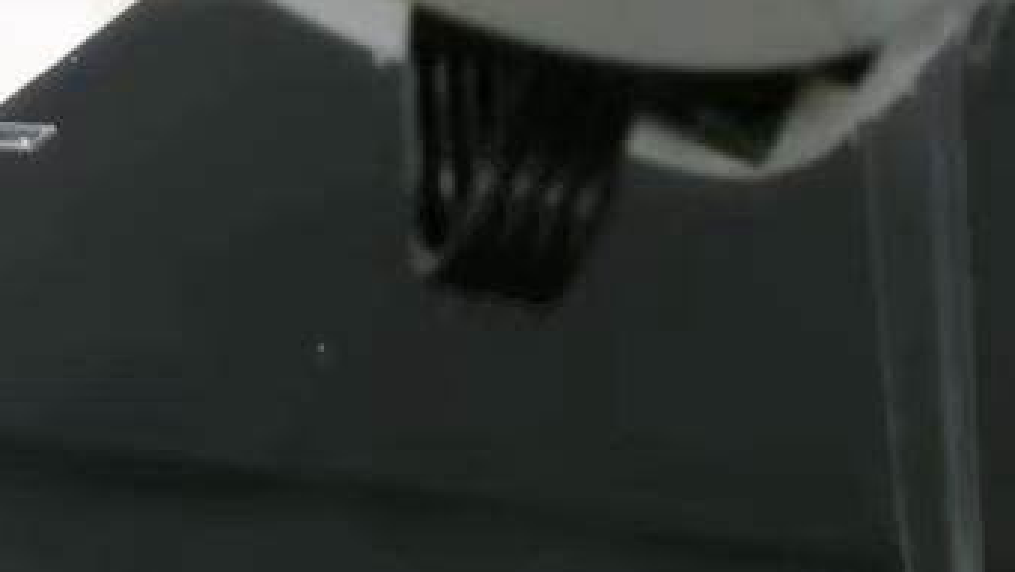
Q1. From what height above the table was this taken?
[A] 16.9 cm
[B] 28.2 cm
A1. [B] 28.2 cm

